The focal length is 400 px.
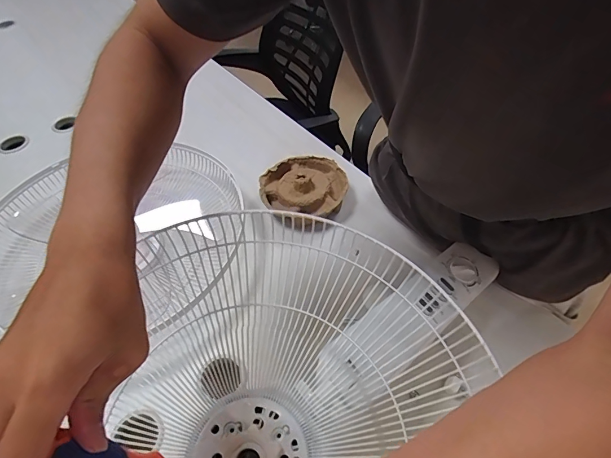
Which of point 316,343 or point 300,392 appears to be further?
point 316,343

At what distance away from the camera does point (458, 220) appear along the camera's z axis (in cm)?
52.9

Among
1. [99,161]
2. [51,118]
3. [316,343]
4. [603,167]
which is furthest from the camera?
[51,118]

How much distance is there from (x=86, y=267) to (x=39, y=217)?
2.120ft

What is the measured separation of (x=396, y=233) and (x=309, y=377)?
354 millimetres

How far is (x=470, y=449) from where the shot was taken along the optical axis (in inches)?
9.55

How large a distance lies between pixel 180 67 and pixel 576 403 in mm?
403

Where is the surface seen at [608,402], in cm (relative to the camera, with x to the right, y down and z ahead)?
(17.2, 9.9, 22.9)

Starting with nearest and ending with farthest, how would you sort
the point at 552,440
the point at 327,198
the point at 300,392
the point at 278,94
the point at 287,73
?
the point at 552,440 < the point at 300,392 < the point at 327,198 < the point at 287,73 < the point at 278,94

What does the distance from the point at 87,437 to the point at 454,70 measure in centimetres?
33.5

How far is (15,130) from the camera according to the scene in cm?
153.2

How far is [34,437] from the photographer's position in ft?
0.621

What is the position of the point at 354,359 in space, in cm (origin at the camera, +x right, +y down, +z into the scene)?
(5.3, 14.2, 43.7)

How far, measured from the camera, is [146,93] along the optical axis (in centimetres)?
33.6

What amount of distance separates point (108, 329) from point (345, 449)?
24.1cm

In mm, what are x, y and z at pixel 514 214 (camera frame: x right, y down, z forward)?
(203, -14, 390)

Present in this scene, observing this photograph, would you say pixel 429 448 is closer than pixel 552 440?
No

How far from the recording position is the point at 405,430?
1.186 ft

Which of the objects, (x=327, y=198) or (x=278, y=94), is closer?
(x=327, y=198)

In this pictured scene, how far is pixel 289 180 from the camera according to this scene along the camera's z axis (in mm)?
752

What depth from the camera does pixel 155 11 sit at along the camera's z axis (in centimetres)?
34.9

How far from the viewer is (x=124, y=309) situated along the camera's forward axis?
0.239m

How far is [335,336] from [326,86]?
0.804 metres
